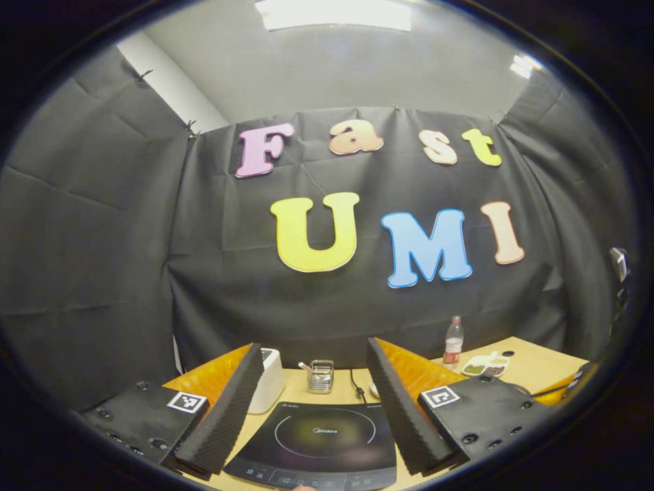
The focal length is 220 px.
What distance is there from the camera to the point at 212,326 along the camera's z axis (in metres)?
0.79

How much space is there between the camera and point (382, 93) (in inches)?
72.71

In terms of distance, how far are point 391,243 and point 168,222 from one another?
104.8 centimetres

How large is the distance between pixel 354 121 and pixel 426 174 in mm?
505

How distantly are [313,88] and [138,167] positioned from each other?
2168 mm

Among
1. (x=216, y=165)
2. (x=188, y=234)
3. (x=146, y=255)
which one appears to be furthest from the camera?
(x=216, y=165)

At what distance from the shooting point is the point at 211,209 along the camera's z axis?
3.008 ft

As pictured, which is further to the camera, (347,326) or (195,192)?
(195,192)

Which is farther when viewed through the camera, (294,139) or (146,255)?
(294,139)

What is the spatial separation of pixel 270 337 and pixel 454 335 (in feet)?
2.32

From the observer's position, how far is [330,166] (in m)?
0.94

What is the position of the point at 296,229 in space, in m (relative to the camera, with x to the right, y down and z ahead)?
(-0.124, -0.073, 0.867)

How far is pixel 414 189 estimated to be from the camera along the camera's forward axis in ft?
2.94

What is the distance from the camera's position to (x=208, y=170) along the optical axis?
99.4cm

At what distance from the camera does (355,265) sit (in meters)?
0.84

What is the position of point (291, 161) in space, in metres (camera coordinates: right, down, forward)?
(-0.160, -0.458, 0.960)

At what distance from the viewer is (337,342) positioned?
2.567 feet
